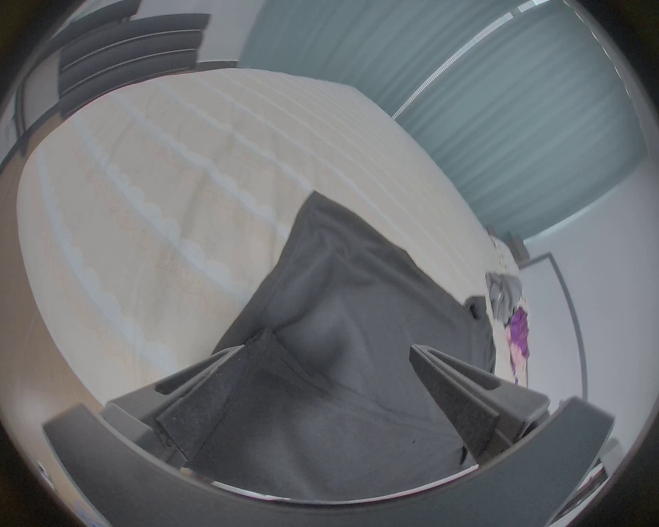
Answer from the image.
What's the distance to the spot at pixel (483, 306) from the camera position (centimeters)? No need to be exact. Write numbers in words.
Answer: Thirty-eight centimetres
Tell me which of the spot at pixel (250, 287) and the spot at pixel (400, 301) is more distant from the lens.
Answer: The spot at pixel (400, 301)
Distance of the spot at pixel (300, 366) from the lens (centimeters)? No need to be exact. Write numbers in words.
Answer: Thirteen centimetres
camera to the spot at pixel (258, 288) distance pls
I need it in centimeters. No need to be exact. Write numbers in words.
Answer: Fourteen centimetres
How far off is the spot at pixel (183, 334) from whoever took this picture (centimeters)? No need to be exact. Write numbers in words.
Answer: Ten centimetres
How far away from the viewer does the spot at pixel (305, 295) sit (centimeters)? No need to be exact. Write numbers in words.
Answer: Sixteen centimetres
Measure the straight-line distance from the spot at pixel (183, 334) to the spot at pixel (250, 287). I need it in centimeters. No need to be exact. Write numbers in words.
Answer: Six centimetres
